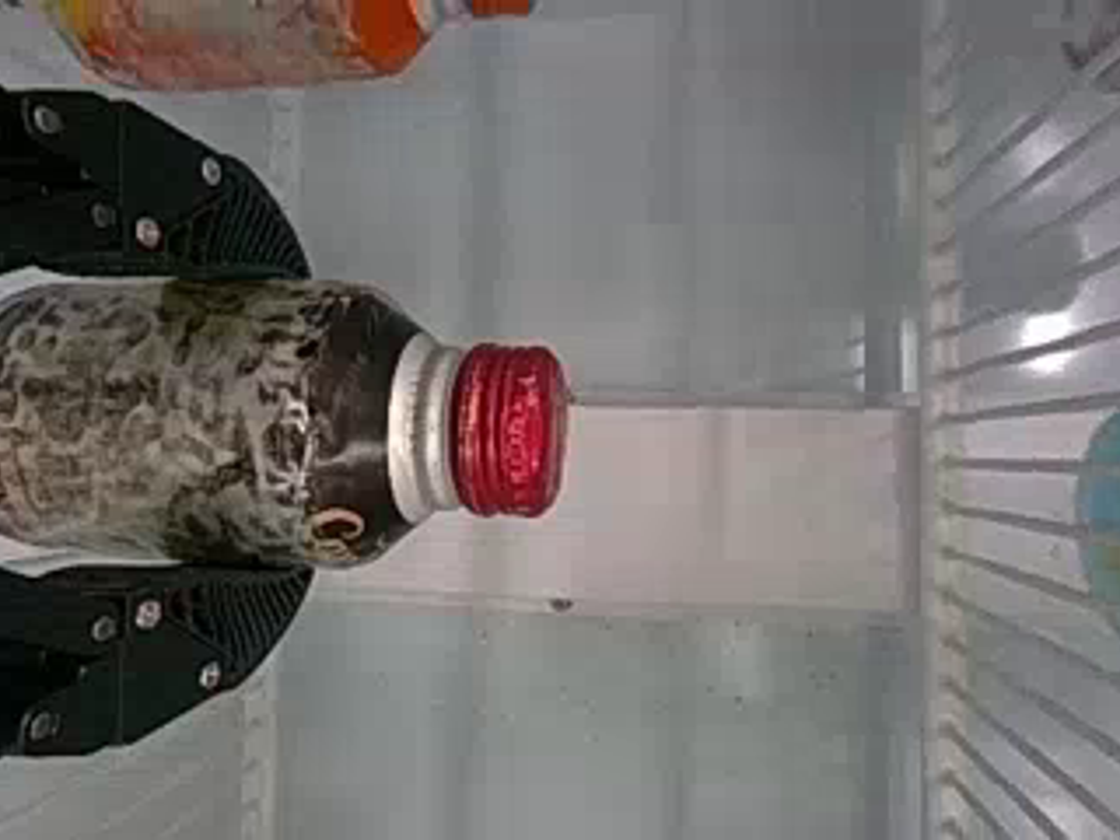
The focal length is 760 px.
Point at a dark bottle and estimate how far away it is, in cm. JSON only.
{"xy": [239, 425], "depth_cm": 14.4}
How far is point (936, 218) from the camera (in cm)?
30.0
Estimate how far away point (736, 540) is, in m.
0.32
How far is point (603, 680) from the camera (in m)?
0.33
